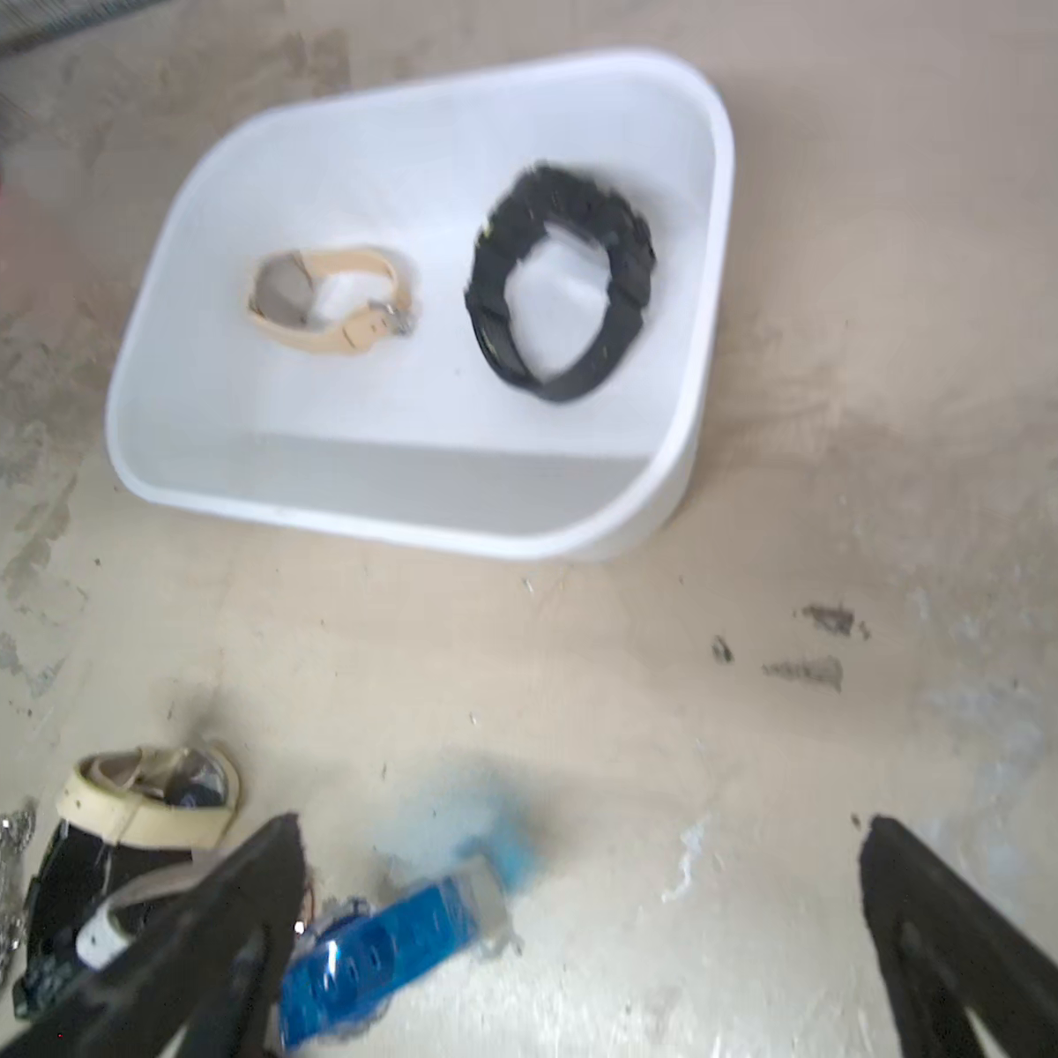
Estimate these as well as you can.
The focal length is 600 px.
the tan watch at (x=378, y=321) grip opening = 7.9 centimeters.
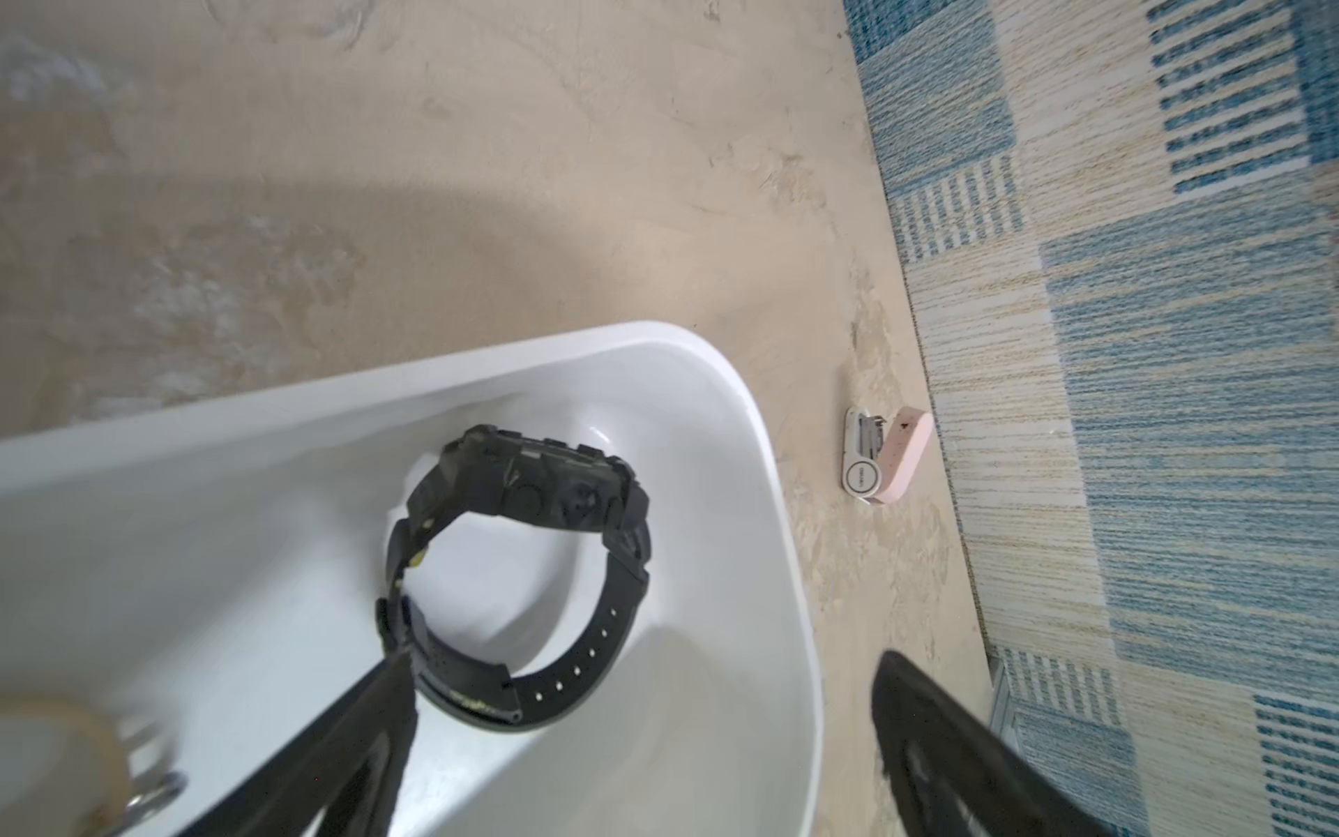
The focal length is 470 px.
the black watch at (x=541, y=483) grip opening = 7.8 centimeters.
